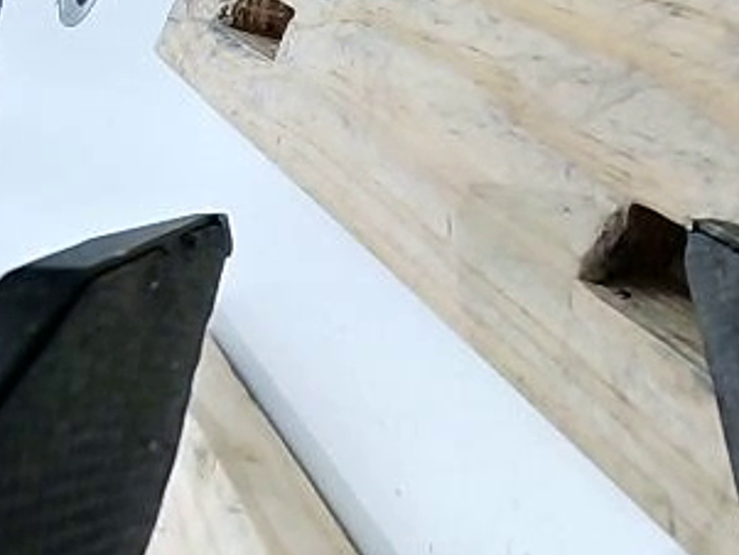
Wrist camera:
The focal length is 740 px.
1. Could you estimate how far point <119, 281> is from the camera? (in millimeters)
77 mm
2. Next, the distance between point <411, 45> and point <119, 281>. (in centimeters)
7.5 cm
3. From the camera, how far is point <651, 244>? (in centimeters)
10.0 cm
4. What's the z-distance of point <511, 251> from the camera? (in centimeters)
11.1 cm
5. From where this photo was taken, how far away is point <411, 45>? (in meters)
0.132 m
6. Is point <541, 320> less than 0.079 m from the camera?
No
